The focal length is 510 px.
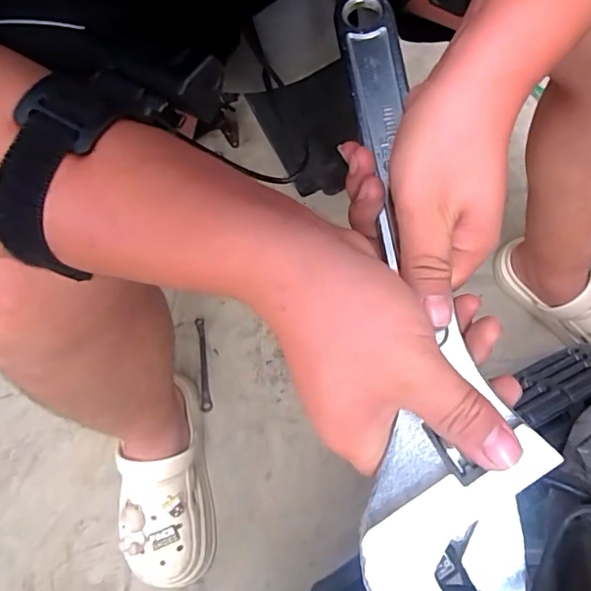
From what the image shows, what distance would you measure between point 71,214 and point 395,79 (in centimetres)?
19.0

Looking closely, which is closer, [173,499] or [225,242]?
[225,242]

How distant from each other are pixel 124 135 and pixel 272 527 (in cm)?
63.2

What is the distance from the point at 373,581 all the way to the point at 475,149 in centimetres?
19.4

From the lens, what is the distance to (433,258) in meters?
0.236

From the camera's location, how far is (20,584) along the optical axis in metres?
0.771

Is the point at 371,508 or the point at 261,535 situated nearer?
the point at 371,508

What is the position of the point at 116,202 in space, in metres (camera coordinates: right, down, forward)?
(-0.071, -0.040, 0.223)

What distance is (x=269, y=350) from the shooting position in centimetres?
79.4

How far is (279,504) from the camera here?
742 mm

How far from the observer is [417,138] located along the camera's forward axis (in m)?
0.231

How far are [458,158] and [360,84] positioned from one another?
4.00 inches

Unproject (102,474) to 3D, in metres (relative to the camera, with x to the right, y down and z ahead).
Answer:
(-0.259, 0.247, 0.799)

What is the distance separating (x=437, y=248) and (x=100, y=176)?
0.494 feet

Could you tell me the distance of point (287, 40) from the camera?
18.24 inches

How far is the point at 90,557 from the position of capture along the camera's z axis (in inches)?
30.43

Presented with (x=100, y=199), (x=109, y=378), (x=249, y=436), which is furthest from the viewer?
(x=249, y=436)

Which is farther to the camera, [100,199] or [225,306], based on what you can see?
[225,306]

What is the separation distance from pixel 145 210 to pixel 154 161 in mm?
24

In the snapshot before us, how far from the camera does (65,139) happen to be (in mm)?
230

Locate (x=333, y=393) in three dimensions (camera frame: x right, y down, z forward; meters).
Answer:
(0.018, 0.039, 0.212)

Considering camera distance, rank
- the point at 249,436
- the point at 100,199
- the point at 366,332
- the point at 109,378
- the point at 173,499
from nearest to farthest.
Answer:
the point at 366,332
the point at 100,199
the point at 109,378
the point at 173,499
the point at 249,436

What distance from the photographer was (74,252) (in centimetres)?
23.9
